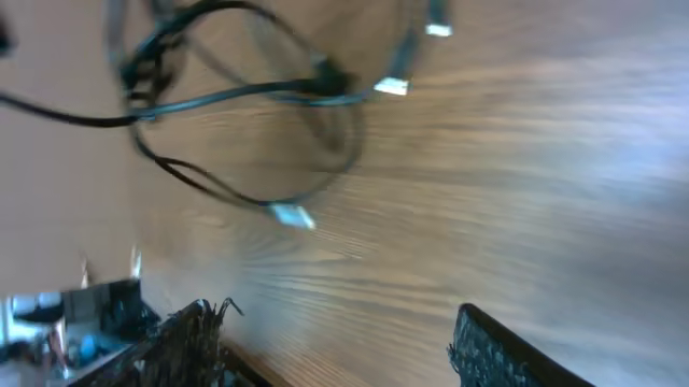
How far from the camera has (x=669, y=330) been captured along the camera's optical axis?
0.593 ft

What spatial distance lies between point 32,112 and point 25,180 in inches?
5.45

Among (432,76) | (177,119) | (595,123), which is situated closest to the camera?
(595,123)

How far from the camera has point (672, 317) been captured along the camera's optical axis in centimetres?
17.9

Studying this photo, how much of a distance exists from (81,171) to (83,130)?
0.091 m

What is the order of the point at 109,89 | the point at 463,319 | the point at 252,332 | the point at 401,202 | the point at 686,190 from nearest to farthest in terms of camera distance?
1. the point at 463,319
2. the point at 686,190
3. the point at 401,202
4. the point at 252,332
5. the point at 109,89

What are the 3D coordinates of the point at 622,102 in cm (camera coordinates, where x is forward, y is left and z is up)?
(18.7, -15.2, 4.8)

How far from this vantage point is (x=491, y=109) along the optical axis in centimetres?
23.7

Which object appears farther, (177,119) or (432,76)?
(177,119)

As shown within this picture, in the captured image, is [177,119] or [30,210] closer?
[177,119]

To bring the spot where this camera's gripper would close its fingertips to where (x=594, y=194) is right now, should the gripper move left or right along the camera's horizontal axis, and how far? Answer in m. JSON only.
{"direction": "right", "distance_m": 0.146}

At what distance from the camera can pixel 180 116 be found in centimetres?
61.5

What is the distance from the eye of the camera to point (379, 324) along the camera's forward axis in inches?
12.60

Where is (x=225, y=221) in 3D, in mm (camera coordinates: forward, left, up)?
(518, 172, -45)

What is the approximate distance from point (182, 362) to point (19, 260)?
905 millimetres

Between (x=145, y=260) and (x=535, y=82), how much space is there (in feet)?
2.847

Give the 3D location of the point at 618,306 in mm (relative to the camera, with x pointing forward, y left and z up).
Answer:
(195, -156, -65)

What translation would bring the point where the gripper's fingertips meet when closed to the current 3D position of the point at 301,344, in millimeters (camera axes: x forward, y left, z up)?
(311, 46, -143)

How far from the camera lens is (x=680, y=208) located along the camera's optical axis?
0.572ft

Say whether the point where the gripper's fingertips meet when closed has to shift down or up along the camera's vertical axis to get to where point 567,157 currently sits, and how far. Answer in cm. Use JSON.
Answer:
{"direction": "up", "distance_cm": 5.5}

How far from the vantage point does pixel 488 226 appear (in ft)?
0.800

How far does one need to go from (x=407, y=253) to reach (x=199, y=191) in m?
0.408

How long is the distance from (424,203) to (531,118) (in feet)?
0.319

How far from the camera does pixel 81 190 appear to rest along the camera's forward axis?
77.3cm

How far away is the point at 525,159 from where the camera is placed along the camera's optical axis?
0.223 m

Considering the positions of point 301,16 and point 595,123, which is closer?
point 595,123

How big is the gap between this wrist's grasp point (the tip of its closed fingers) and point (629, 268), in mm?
185
